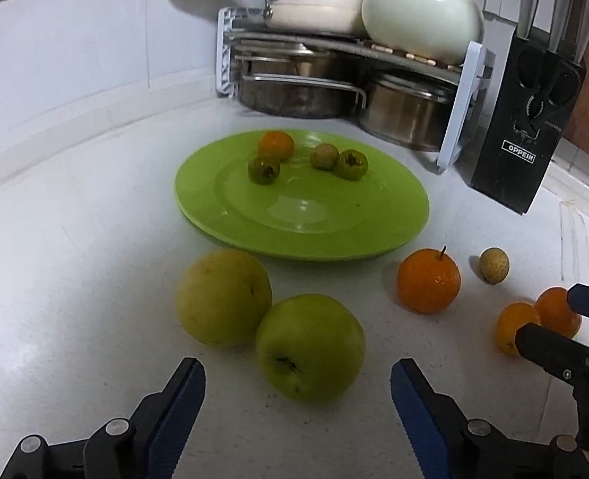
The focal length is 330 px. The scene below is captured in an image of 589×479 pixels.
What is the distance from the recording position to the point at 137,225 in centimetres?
24.2

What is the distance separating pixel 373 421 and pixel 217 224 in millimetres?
157

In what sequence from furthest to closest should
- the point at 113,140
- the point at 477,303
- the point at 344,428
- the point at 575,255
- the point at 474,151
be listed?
the point at 474,151, the point at 113,140, the point at 575,255, the point at 477,303, the point at 344,428

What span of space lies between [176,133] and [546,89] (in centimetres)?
44.2

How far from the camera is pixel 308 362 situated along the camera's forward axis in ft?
0.400

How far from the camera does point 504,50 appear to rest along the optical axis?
1.245ft

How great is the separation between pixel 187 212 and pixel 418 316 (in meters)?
0.171

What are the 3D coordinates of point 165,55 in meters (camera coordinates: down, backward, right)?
(-0.299, -0.435, -0.202)

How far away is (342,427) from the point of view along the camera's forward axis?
5.31 inches

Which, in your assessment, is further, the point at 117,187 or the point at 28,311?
the point at 117,187

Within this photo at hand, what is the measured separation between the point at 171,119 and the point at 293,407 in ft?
1.445

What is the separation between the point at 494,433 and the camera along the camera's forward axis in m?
0.061

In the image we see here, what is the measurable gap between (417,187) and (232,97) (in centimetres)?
40.1

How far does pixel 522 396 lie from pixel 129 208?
32.8 centimetres

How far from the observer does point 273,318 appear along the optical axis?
13.4 cm

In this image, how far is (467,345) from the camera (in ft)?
0.579

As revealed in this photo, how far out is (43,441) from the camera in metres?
0.055

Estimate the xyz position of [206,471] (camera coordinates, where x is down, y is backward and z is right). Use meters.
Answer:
(0.099, -0.112, -0.039)

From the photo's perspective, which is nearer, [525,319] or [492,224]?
[525,319]

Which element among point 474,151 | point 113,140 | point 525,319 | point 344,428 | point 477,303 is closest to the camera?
point 344,428

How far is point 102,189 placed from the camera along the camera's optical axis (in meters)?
0.284

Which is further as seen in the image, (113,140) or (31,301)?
(113,140)

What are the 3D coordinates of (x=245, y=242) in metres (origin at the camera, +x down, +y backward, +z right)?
(0.002, -0.204, -0.030)
